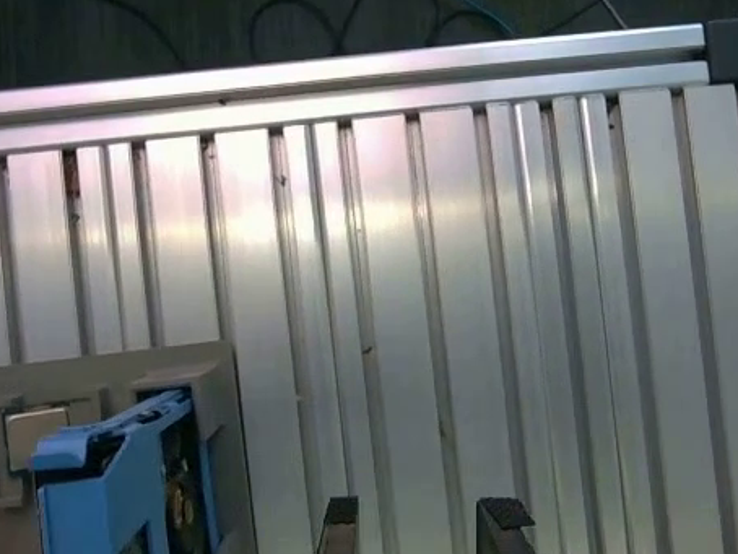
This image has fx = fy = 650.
d(the bench located at (512, 286), the disk located at (124, 496)) (mm)	238
Distance (the surface at (399, 223), the surface at (641, 307)) (mm)	153
the surface at (399, 223) range from camera (mm)	376
camera range to the bench located at (512, 286) (mm)	376
the disk located at (124, 496) z-depth (mm)	225
true distance the surface at (639, 265) to the surface at (254, 205) (mm)	229
the surface at (161, 426) distance from lens (mm)	278
camera depth of the surface at (639, 265) (mm)	379
